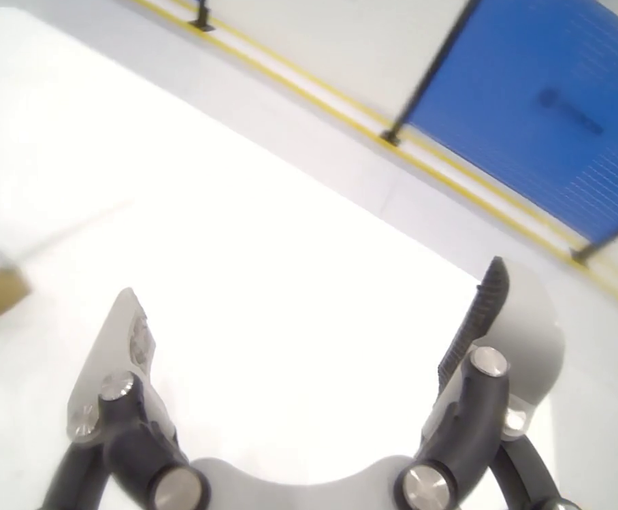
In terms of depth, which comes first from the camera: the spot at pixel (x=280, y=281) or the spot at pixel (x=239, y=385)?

The spot at pixel (x=239, y=385)

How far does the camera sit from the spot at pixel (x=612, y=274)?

Around 192.9 centimetres

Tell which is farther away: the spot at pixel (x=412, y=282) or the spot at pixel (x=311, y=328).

The spot at pixel (x=412, y=282)

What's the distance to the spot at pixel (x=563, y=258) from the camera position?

Around 185.4 centimetres

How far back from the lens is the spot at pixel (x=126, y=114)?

Around 44.7 centimetres

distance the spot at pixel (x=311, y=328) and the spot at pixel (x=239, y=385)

Around 9.2 centimetres

